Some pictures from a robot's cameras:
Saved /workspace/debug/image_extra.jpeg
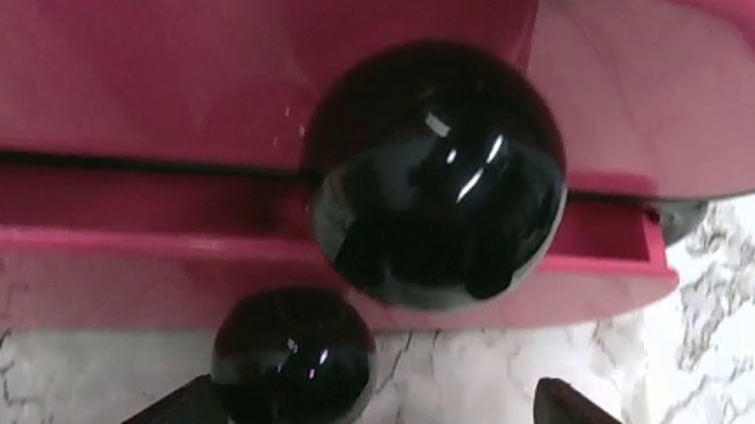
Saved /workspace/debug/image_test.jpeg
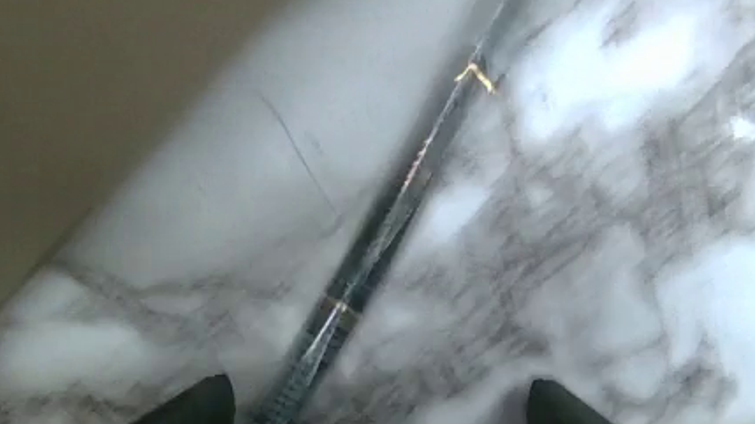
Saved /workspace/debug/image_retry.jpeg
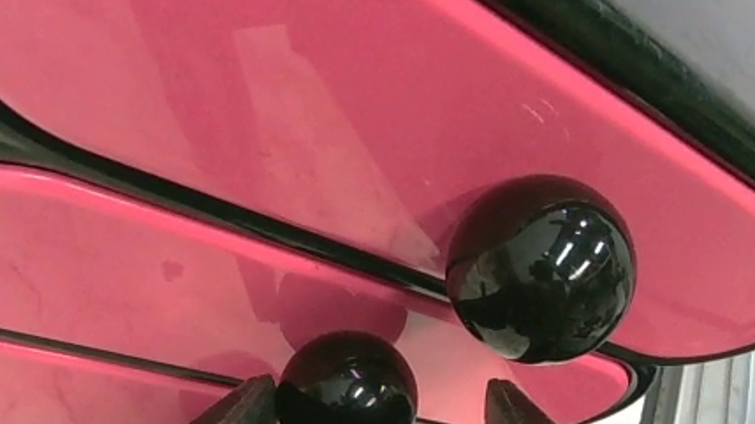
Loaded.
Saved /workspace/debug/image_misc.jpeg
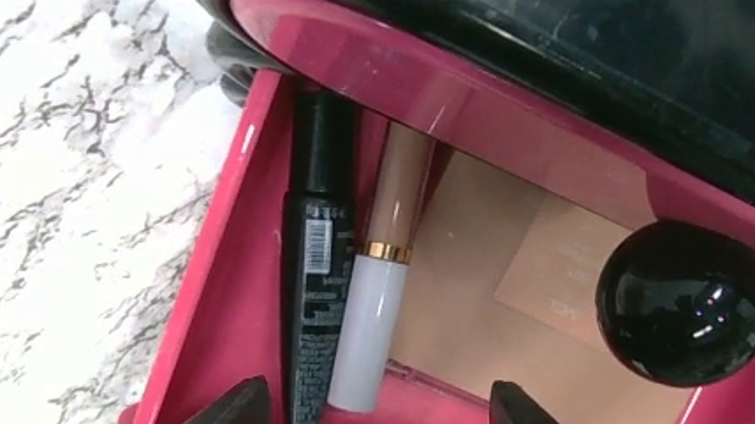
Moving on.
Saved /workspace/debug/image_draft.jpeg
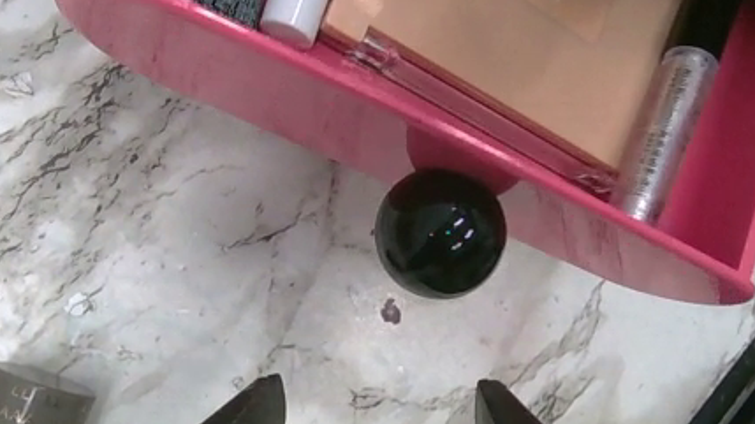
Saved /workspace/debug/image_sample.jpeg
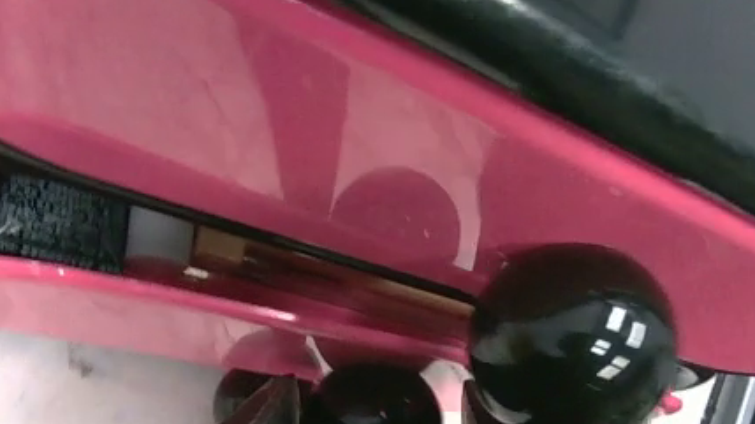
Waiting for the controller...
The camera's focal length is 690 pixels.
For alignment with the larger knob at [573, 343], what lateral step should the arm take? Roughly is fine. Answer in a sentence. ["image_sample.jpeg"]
The off-center distance of the larger knob at [573, 343] from the gripper centerline is 0.03 m to the right.
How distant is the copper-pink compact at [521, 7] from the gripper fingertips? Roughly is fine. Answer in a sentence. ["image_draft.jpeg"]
Measured at the fingertips, my distance to the copper-pink compact at [521, 7] is 0.11 m.
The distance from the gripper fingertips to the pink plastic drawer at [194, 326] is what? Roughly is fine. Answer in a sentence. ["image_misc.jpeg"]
The straight-line distance between the gripper tips and the pink plastic drawer at [194, 326] is 0.05 m.
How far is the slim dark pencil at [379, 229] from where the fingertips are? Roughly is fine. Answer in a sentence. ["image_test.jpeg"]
Distance from the claw tips to the slim dark pencil at [379, 229] is estimated at 0.04 m.
